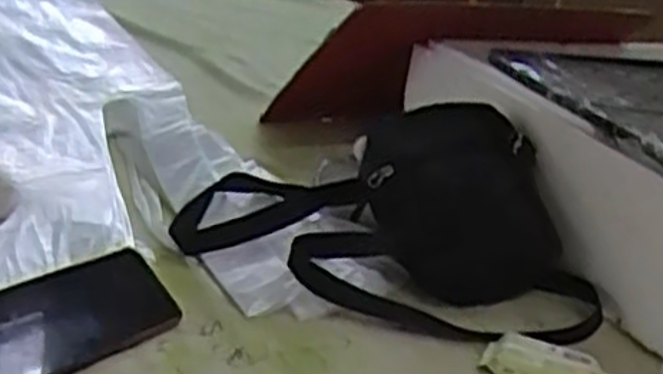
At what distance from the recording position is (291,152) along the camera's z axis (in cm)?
109.5

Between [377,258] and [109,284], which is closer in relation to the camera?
[109,284]

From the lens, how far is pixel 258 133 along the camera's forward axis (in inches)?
45.73

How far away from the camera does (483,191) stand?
816 mm

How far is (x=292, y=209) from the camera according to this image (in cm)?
81.4

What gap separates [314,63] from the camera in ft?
3.427

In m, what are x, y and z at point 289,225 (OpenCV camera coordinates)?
(-0.036, 0.034, 0.804)

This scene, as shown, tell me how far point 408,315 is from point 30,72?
1.882ft

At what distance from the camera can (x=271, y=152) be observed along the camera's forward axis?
3.555 ft

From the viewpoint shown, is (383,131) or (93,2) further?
(93,2)

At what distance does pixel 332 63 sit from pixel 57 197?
392mm

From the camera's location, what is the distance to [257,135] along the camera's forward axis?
1163mm

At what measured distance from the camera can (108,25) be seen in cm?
128.4

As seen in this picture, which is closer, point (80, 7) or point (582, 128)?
point (582, 128)

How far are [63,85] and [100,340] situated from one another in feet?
1.490

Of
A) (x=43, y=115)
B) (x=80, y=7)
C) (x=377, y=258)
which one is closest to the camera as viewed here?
(x=377, y=258)

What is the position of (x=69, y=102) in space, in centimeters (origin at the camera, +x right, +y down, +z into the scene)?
(-28.7, -9.3, 101.0)

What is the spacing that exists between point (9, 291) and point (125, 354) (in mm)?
96

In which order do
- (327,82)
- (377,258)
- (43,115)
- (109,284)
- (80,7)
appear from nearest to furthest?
(109,284)
(377,258)
(43,115)
(327,82)
(80,7)

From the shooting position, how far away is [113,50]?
1.181 meters

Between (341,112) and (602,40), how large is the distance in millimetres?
327

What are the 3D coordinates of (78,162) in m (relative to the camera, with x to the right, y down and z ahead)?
(-0.234, -0.023, 0.852)

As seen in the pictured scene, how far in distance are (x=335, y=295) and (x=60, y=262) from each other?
0.226 metres
